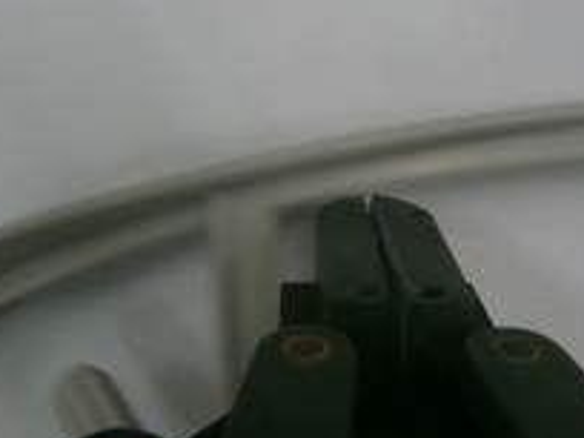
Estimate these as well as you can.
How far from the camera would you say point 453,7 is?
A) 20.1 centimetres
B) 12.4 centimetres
B
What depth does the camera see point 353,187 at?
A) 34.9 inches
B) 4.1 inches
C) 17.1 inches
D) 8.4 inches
B
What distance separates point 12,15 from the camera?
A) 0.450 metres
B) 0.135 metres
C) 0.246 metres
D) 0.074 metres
B
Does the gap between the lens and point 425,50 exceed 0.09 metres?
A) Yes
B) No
A
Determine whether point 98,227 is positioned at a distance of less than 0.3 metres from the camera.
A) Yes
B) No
A
